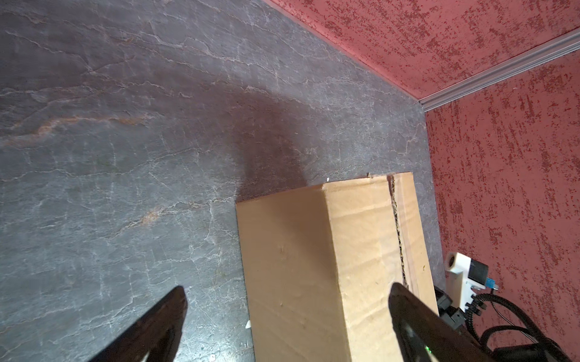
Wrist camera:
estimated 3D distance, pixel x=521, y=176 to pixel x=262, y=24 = 0.700 meters
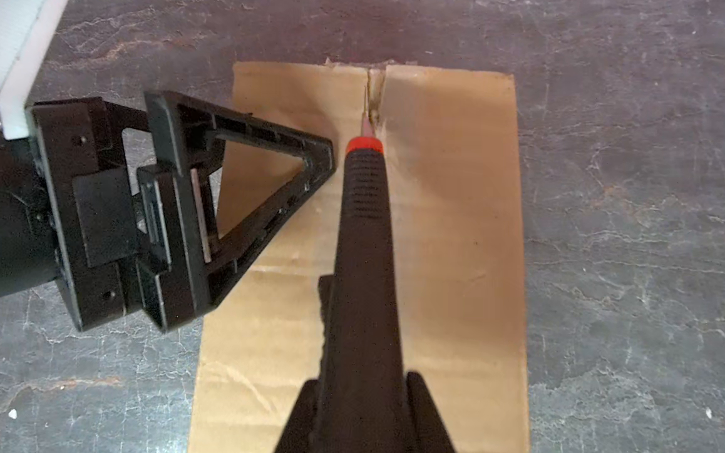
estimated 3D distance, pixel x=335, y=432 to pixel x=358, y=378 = 0.008 meters
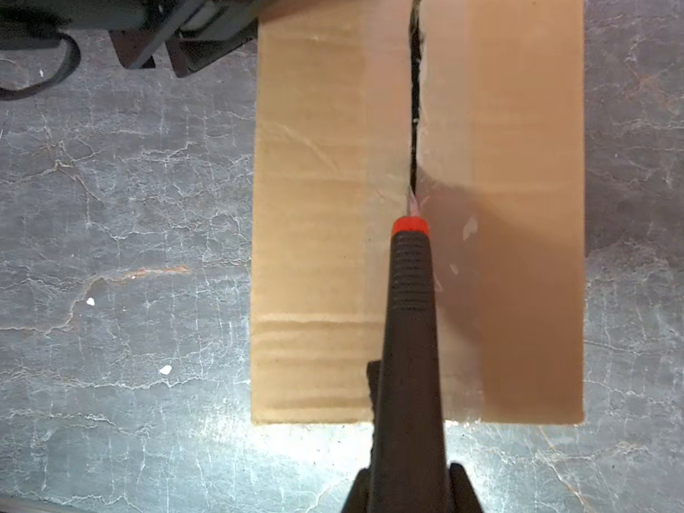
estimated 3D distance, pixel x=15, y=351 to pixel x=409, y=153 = 0.364 meters
